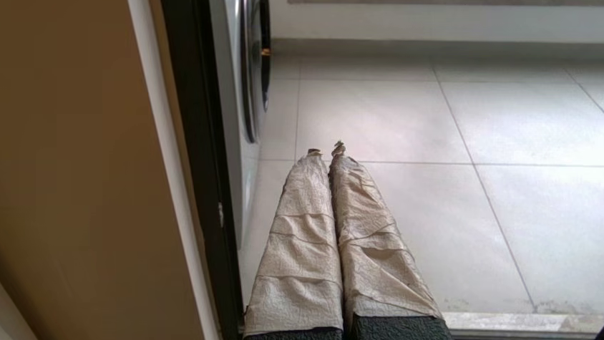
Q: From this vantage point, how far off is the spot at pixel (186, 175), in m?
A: ~0.521 m
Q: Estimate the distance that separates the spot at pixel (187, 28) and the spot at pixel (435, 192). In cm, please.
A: ~134.1 cm
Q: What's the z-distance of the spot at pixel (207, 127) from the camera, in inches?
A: ~19.5 in
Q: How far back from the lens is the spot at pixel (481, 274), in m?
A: ~1.316 m
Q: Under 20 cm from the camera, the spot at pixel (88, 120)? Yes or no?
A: No
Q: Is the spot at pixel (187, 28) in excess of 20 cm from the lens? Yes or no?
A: Yes
